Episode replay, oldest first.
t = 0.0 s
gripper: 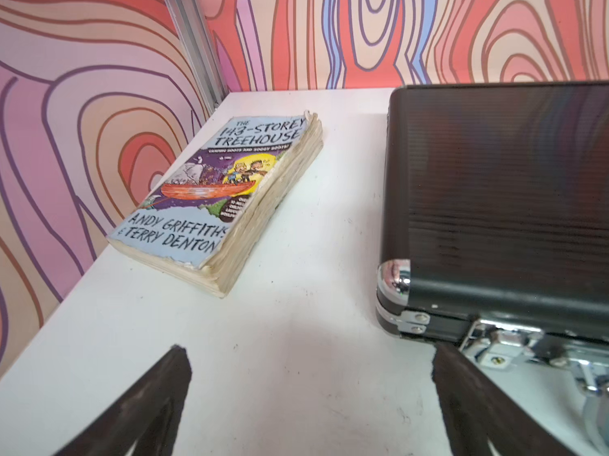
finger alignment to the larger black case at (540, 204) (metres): right by 0.131, then up by 0.021
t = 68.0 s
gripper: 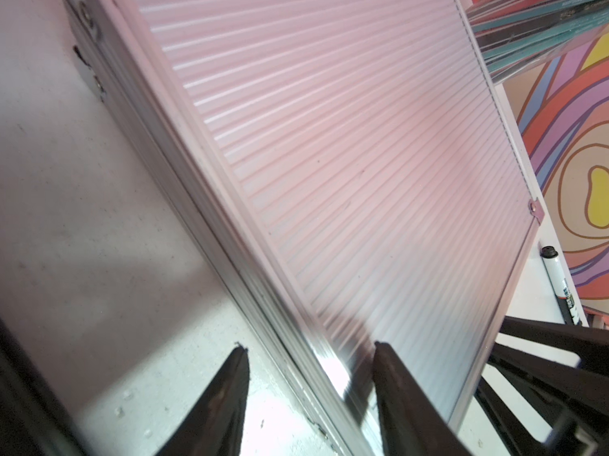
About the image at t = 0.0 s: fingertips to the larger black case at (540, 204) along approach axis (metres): 0.075
